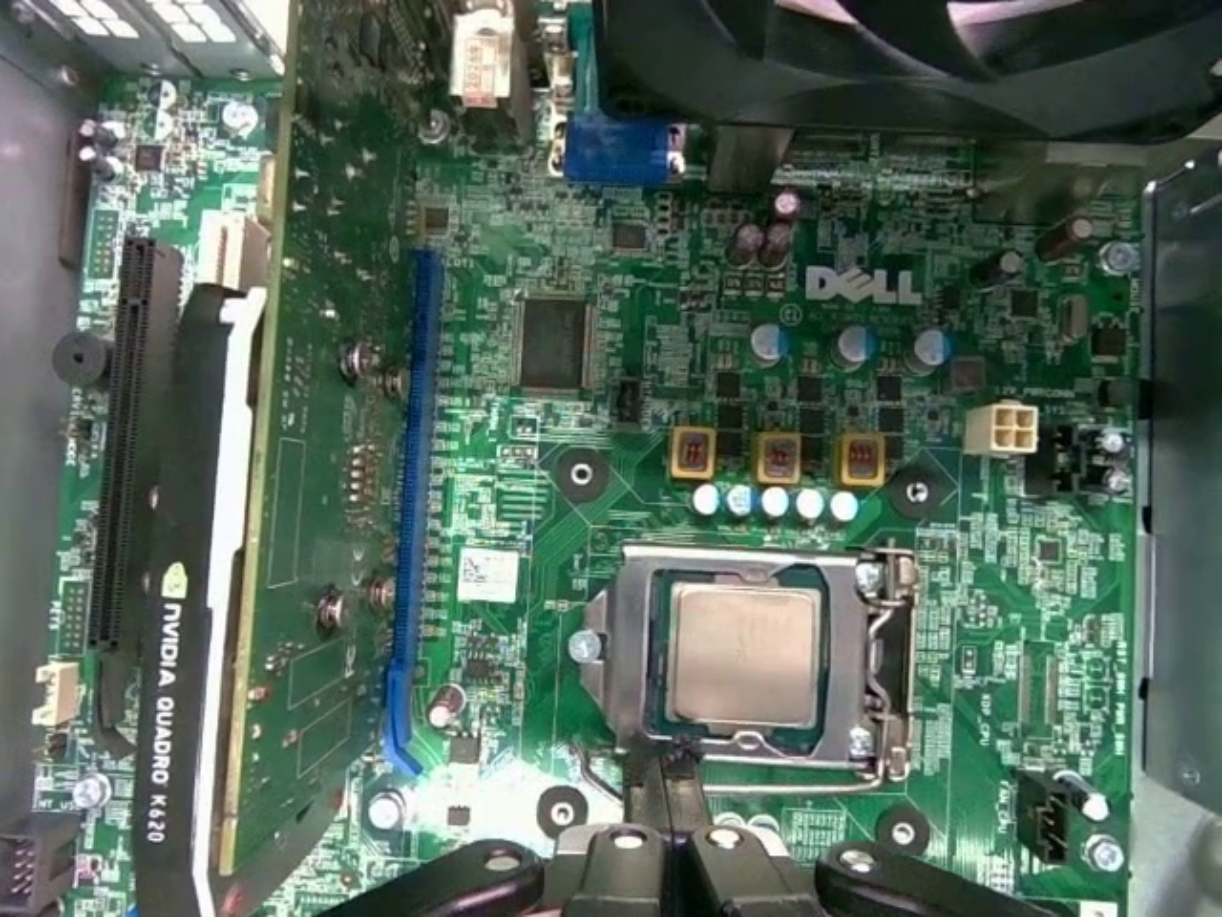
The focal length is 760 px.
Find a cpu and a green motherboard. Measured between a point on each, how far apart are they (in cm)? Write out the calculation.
Cpu: pixel (745, 656), depth ≈ 16.3 cm
Green motherboard: pixel (631, 268), depth ≈ 17.3 cm
Gap across the image ≈ 8.9 cm
Depth gap = 17.3 - 16.3 = 1.0 cm
Straight-line distance = sqrt(gap across the image^2 + depth gap^2) = sqrt(8.9^2 + 1.0^2) = 9.0 cm
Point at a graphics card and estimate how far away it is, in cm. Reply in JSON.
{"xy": [193, 633], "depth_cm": 9.9}
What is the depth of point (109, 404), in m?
0.16
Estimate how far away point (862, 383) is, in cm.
17.1
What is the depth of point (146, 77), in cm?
17.8
